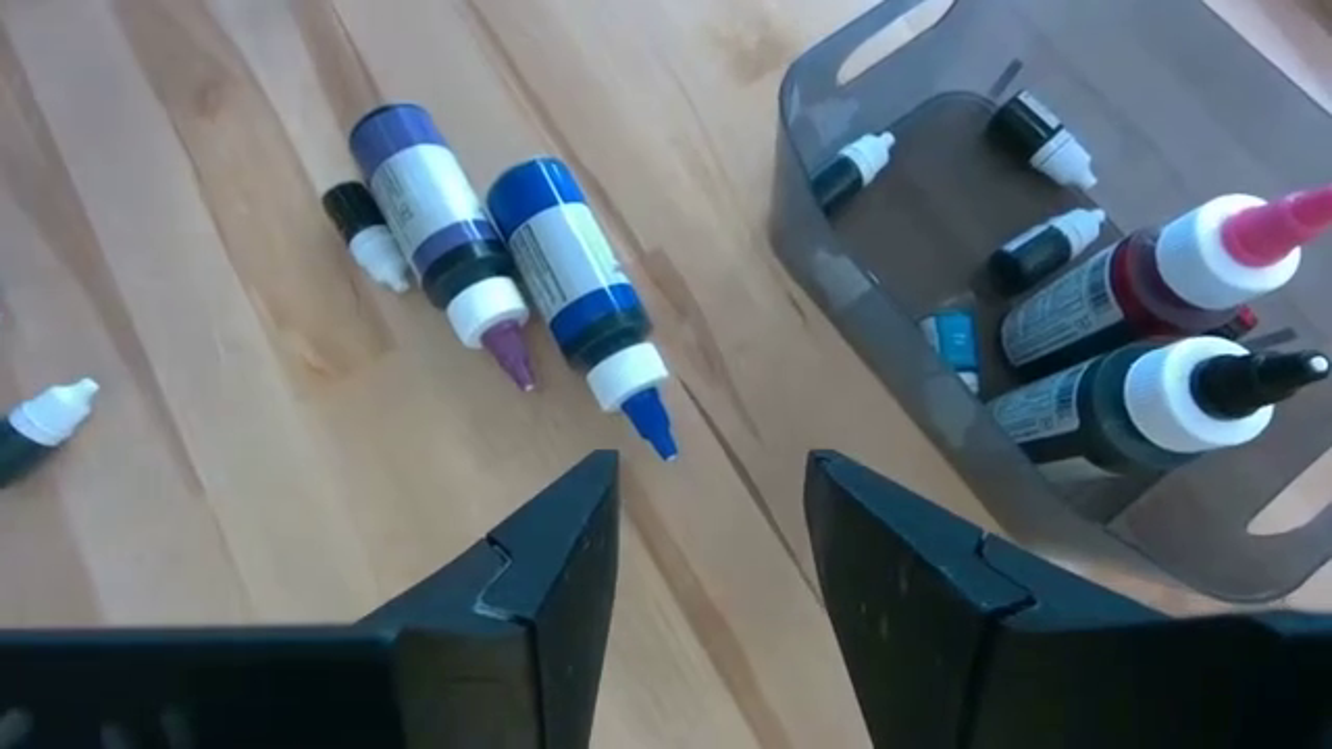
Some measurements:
<question>If the white cap at (1168, 415) were pushed straight toward the purple-tipped bottle at (450, 242), which way would it move from the camera's view, left or right?</question>
<answer>left</answer>
<question>Would panning the wrist camera slightly left bring the purple-tipped bottle at (450, 242) nearer the image centre?</question>
<answer>yes</answer>
<question>At a constant speed, which of the white cap at (1168, 415) or the purple-tipped bottle at (450, 242) would the camera reach sooner if heading straight for it?</question>
<answer>the white cap</answer>
<question>To push the white cap at (1168, 415) aside, should the gripper travel along the right or left part of the frame?</question>
<answer>right</answer>
